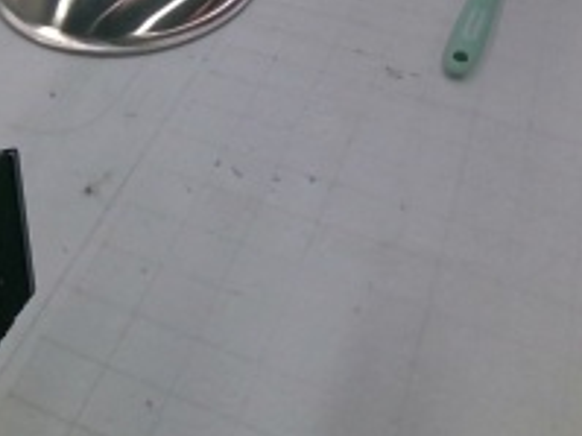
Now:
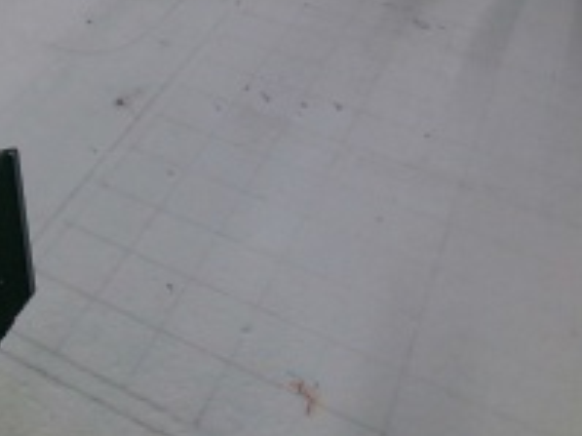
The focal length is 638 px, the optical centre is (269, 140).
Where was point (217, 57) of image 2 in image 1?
[186, 128]
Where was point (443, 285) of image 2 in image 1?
[422, 381]
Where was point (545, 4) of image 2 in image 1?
[520, 39]
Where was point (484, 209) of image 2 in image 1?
[461, 289]
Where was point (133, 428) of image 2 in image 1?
out of view
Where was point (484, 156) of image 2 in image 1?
[460, 227]
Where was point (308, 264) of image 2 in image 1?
[287, 368]
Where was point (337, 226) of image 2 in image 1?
[315, 321]
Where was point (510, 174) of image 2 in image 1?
[487, 246]
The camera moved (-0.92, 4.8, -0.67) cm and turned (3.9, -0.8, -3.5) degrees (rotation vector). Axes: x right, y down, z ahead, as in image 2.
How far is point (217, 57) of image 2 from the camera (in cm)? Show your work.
Match in image 1: (186, 128)
Lens distortion: small
With the camera's turn undone = (186, 128) rotated by (-3.9, 0.8, 3.5) degrees = (195, 167)
Disparity in y = 167 - 57 = 110 px
Pixels from centre = 167 - 140 = 27 px
Depth = (focal length · move down - pixels from centre · move ahead) / disparity = (638 · 4.8 - 27 · (-0.67)) / 110 = (3062.4 - (-18.09)) / 110 = 3080.49 / 110 = 28.0 cm
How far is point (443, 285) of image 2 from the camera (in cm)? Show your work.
Match in image 1: (422, 381)
Lens distortion: small
With the camera's turn undone = (422, 381) rotated by (-3.9, 0.8, 3.5) degrees = (419, 443)
Disparity in y = 443 - 285 = 158 px
Pixels from centre = 443 - 140 = 303 px
Depth = (focal length · move down - pixels from centre · move ahead) / disparity = (638 · 4.8 - 303 · (-0.67)) / 158 = (3062.4 - (-203.01)) / 158 = 3265.41 / 158 = 20.7 cm
